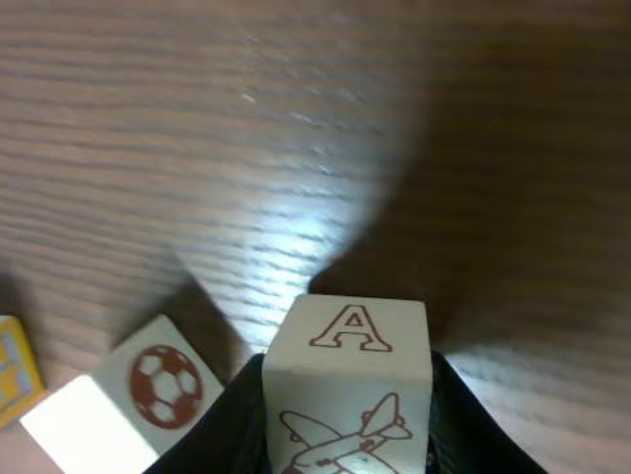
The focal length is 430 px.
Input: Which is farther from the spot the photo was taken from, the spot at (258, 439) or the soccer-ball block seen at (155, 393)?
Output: soccer-ball block seen at (155, 393)
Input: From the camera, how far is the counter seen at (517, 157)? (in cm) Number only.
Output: 8.4
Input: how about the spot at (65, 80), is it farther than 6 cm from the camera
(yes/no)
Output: Yes.
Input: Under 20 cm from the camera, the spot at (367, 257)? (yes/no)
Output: Yes.
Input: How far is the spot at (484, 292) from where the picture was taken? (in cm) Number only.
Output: 9.4
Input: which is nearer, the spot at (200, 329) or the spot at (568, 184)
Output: spot at (568, 184)
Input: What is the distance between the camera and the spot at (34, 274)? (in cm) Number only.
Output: 13.3
